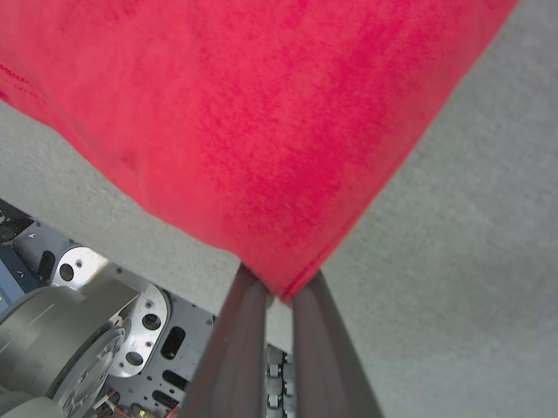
between the spot at x=511, y=56 and the spot at x=434, y=295 which is further from camera
the spot at x=434, y=295
how far away is the spot at x=555, y=97 from the camera in this shot
A rough figure will do.
100 mm
is the camera less than 200 mm away from the spot at x=201, y=87
(Y/N)
Y
Depth estimate for the spot at x=38, y=57, please. A rough figure will do.
116 mm
